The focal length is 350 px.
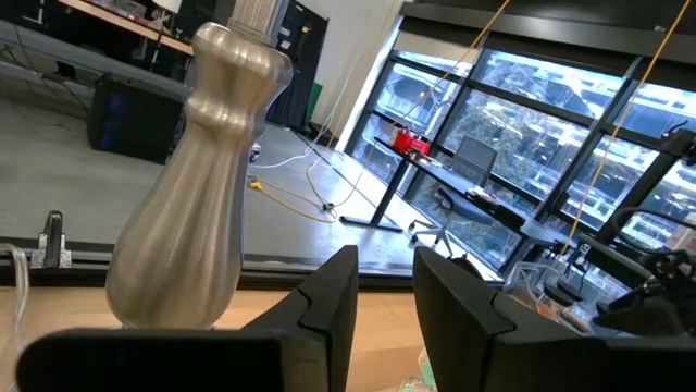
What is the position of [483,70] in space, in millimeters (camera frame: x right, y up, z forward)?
(1508, 1475, 3998)

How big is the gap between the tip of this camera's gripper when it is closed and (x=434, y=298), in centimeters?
2.7

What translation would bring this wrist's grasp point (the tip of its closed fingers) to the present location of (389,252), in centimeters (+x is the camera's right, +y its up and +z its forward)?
(31.8, -42.6, 288.7)

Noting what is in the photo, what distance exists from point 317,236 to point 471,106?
2.58m

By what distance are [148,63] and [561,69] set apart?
11.934ft

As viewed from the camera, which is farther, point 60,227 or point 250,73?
point 60,227

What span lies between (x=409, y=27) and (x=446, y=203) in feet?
9.17

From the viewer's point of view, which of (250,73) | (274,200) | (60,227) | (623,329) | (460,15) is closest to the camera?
(250,73)

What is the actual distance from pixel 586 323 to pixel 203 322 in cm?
60.0

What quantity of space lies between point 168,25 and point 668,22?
378.7 centimetres

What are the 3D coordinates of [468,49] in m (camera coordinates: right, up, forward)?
(1.329, 1.704, 3.979)

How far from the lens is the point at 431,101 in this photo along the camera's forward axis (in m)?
4.45

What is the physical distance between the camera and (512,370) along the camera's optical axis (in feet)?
0.17

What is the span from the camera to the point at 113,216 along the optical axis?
1798mm

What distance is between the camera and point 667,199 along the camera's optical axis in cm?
275.8

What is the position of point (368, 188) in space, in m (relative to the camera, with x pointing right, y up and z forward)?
(0.201, 0.128, 4.215)

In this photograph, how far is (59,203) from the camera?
1707 mm

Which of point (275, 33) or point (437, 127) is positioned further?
point (437, 127)

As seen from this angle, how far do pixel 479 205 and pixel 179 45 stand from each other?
2.31 m

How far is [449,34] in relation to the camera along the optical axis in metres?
4.36

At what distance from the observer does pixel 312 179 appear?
12.440 ft

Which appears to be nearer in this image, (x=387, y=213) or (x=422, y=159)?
(x=422, y=159)

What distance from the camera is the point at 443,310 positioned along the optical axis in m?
0.08

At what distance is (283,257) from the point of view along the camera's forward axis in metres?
2.18

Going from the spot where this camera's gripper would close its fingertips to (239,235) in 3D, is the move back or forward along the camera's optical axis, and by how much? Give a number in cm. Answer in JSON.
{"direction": "forward", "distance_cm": 6.7}

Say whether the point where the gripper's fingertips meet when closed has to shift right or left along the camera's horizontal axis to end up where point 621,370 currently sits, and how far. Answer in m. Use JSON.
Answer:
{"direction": "right", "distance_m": 0.017}

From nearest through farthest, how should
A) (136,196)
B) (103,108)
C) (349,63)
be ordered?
(136,196), (103,108), (349,63)
